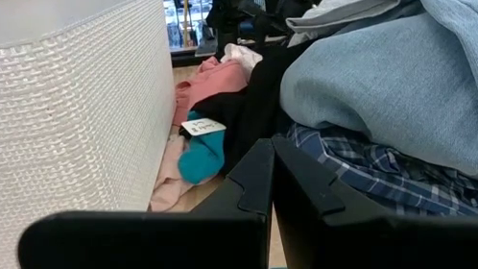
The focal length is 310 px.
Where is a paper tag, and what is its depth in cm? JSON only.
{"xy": [200, 126], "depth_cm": 41.8}
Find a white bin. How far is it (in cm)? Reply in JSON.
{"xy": [51, 78], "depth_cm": 18.2}
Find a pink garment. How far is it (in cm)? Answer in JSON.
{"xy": [219, 78], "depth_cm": 49.3}
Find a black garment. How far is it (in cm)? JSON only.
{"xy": [247, 110], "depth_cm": 40.8}
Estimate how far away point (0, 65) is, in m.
0.171
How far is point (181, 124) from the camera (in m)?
0.429
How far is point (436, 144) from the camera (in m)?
0.240
